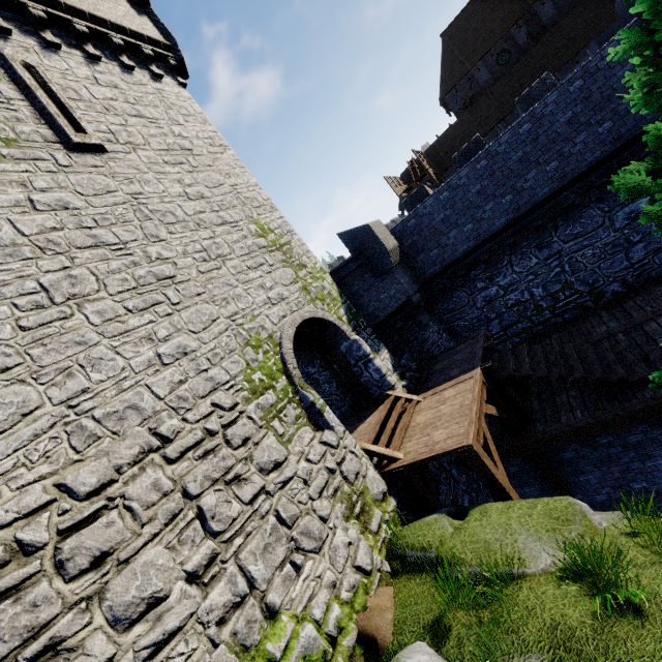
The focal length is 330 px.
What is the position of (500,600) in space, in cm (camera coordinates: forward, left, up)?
(467, -239, -380)

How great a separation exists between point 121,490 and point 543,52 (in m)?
41.0

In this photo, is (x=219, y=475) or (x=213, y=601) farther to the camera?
(x=219, y=475)

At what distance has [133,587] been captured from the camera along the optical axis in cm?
384

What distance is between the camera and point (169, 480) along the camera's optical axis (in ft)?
16.1

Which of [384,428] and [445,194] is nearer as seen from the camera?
[384,428]

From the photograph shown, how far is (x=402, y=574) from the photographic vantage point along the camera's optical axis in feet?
19.4

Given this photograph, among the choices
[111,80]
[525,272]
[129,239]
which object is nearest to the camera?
[129,239]

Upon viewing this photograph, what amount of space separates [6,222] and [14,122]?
2607 mm

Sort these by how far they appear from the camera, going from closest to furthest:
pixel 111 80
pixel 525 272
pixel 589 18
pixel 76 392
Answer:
1. pixel 76 392
2. pixel 111 80
3. pixel 525 272
4. pixel 589 18

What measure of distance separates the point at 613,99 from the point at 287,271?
1072 cm

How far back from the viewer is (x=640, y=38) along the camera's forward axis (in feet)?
7.48

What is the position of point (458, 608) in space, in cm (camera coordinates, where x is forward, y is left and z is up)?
(477, -184, -401)

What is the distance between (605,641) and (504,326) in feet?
37.3

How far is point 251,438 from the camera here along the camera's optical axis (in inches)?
246

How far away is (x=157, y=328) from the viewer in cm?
632

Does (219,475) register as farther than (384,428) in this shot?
No

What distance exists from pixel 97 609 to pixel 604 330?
44.4 feet

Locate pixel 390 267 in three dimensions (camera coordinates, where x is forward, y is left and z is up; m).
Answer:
(12.04, -2.16, 2.31)

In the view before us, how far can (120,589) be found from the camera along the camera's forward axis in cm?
378

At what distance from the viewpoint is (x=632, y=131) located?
966cm

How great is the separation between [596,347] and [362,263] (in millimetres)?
7837

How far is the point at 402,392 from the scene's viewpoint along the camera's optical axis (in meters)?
10.7
